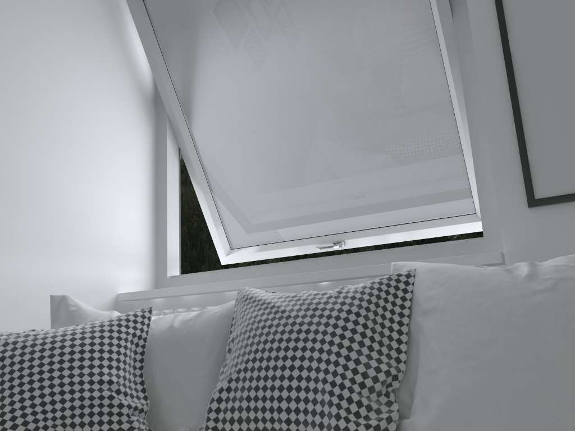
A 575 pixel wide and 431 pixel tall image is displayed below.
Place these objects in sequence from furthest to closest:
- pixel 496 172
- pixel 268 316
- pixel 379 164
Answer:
pixel 379 164
pixel 496 172
pixel 268 316

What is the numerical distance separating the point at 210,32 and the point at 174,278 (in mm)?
1056

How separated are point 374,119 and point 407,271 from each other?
941mm

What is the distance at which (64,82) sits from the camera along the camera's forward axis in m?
1.91

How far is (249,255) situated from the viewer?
2405 mm

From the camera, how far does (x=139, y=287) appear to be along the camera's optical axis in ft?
6.84

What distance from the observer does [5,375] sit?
3.71ft

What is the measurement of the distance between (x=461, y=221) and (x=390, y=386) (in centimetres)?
109

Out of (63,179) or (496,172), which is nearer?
(496,172)

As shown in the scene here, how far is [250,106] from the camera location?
2.16 m

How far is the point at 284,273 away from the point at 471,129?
82 centimetres

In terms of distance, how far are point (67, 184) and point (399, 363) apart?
140 centimetres

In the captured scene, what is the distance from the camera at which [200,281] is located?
6.74 feet

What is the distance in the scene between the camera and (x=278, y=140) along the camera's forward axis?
7.08 ft

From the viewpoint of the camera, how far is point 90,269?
189 centimetres

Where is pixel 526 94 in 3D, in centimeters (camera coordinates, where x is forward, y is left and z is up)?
(140, -67, 34)

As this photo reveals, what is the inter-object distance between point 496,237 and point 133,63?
1705 mm

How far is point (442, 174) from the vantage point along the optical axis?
75.8 inches

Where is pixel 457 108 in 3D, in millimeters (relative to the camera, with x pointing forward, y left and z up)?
(1798, -613, 386)

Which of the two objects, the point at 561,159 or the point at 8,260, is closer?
the point at 561,159

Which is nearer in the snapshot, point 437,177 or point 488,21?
point 488,21

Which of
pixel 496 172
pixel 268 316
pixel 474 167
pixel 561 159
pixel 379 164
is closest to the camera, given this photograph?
pixel 268 316

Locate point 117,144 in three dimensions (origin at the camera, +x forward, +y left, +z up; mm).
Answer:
(2098, 718, 299)
